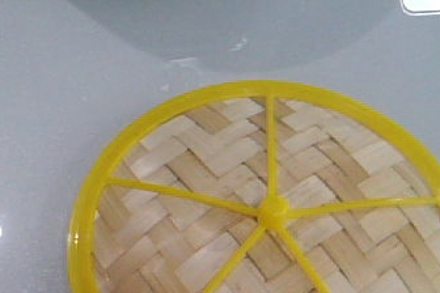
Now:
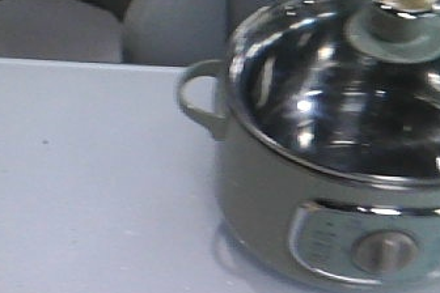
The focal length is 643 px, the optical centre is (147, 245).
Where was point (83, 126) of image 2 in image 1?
out of view
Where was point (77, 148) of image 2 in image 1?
out of view
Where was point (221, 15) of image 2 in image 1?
out of view
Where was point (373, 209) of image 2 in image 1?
out of view
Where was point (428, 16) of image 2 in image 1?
out of view
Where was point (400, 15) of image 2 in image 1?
out of view
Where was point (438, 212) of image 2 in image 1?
out of view
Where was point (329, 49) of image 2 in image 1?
out of view
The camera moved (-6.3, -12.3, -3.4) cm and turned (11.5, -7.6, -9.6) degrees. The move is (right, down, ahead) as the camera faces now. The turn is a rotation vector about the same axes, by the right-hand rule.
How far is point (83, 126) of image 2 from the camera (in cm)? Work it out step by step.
Match in image 1: out of view, so can't triangulate
Estimated depth ~ 67.8 cm
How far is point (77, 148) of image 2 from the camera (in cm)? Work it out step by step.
Match in image 1: out of view, so can't triangulate
Estimated depth ~ 65.7 cm
